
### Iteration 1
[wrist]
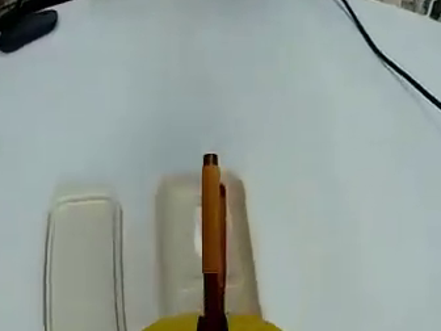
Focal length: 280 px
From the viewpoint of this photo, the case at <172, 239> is 16 cm away.
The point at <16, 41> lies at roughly 28 cm from the camera.
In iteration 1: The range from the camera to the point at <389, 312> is 14 cm.

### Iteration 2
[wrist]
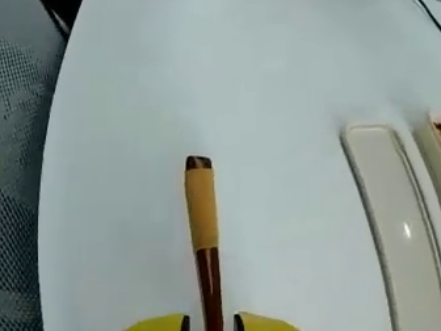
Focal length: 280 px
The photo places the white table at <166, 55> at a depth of 21 cm.
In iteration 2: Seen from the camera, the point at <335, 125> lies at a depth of 19 cm.
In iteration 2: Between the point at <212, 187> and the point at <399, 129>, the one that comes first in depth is the point at <212, 187>.

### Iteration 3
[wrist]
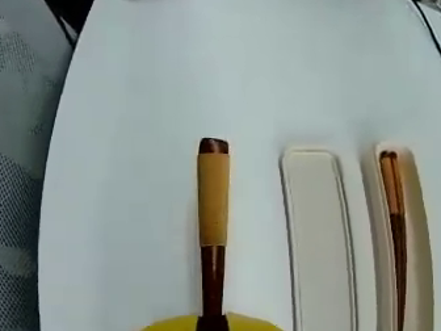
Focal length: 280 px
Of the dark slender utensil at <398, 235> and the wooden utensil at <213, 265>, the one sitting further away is the dark slender utensil.
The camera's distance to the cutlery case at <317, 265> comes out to 20 cm.
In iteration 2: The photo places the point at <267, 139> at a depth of 18 cm.

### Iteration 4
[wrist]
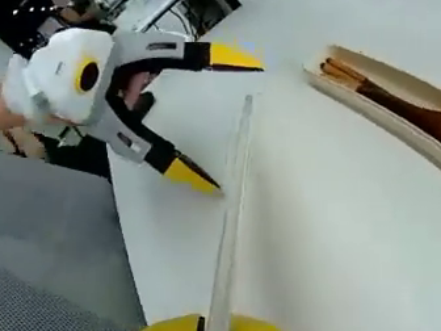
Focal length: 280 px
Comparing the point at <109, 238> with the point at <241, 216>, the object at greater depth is the point at <109, 238>.
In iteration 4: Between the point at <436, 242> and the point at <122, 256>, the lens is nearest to the point at <436, 242>.
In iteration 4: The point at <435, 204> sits 15 cm from the camera.
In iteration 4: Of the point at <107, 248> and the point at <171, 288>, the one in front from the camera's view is the point at <171, 288>.
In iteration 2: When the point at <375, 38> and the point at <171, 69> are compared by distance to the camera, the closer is the point at <171, 69>.
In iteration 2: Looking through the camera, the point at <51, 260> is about 13 cm away.
